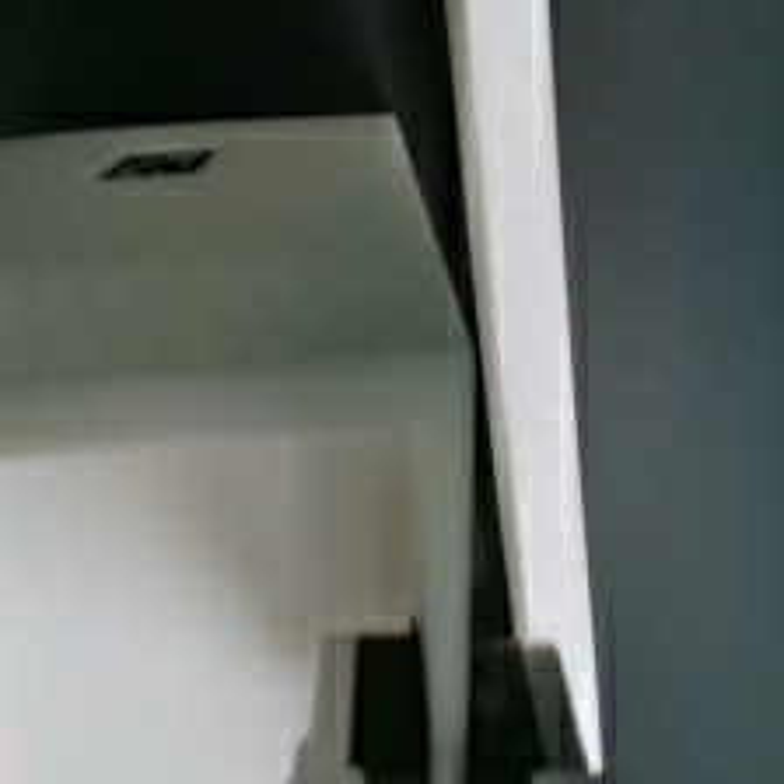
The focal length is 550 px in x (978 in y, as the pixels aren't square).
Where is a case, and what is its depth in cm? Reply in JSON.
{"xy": [519, 351], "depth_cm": 15.9}
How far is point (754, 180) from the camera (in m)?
0.19
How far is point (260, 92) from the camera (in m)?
0.17
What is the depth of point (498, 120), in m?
0.14
